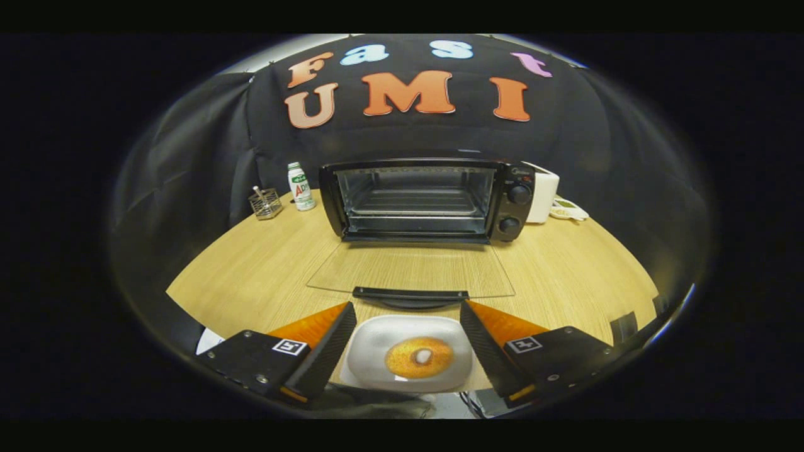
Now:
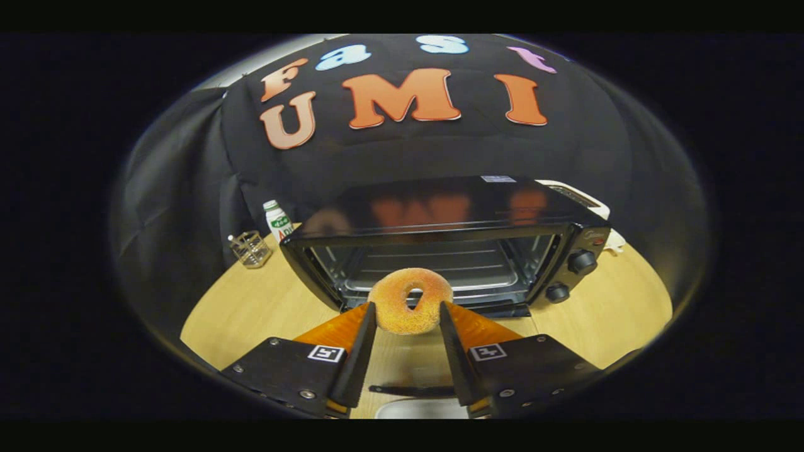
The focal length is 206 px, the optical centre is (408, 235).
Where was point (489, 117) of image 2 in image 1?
[479, 112]
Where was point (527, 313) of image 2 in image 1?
[488, 242]
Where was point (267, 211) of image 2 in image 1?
[290, 169]
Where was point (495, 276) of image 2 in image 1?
[460, 209]
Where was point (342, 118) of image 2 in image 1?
[358, 106]
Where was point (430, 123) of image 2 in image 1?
[430, 114]
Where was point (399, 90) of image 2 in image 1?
[407, 87]
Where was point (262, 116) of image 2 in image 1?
[286, 100]
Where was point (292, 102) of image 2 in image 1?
[316, 90]
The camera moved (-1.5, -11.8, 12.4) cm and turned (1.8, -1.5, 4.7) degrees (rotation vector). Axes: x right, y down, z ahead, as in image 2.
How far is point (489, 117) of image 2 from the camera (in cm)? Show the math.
Match in image 1: (479, 112)
Lens distortion: too large to triangulate
Estimated depth ≈ 58.2 cm
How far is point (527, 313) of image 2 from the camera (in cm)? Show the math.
Match in image 1: (488, 242)
Lens distortion: too large to triangulate
Estimated depth ≈ 23.8 cm
